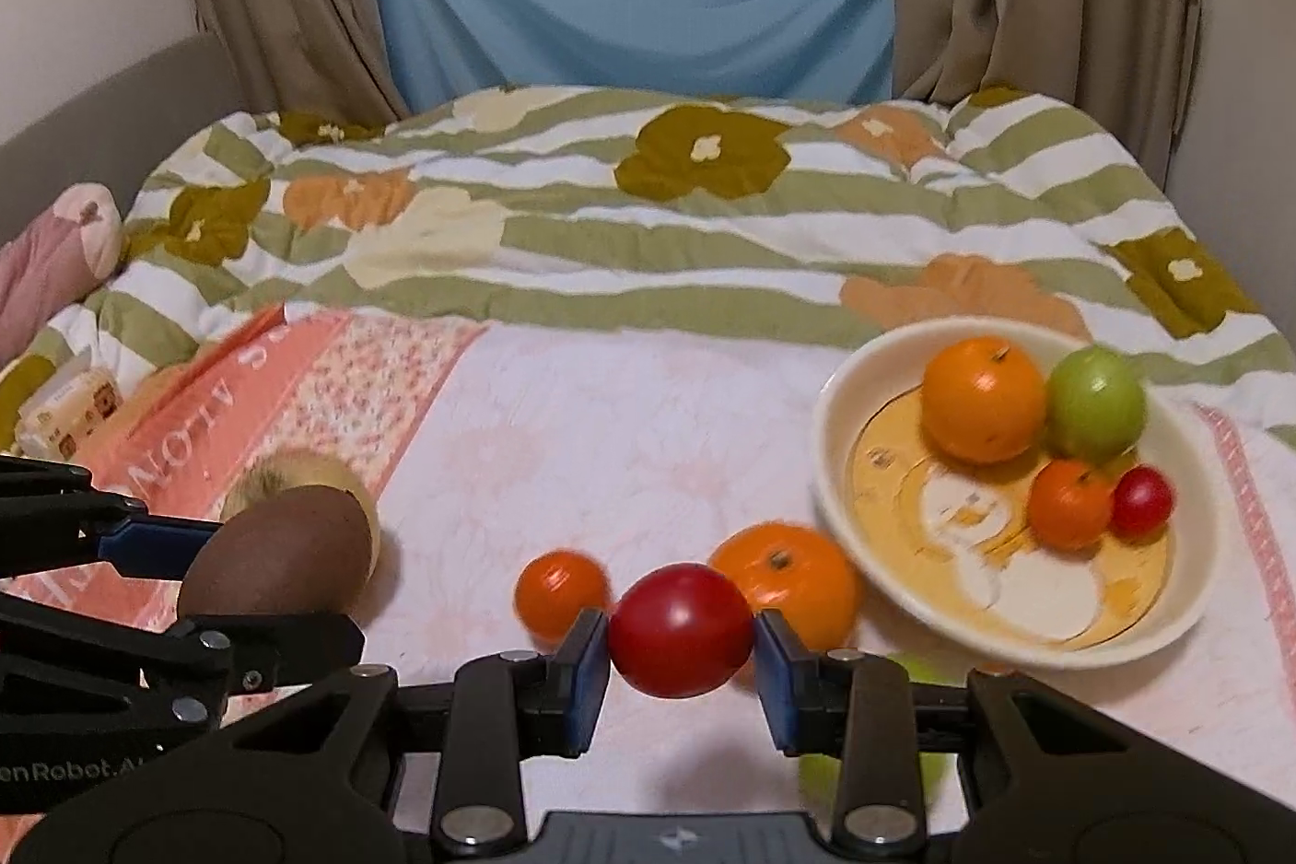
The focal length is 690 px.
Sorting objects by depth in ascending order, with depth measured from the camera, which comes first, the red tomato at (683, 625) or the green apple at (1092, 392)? the red tomato
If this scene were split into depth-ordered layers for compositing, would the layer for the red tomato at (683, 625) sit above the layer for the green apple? yes
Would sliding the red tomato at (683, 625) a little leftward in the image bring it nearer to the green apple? no
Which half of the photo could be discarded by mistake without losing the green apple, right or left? left
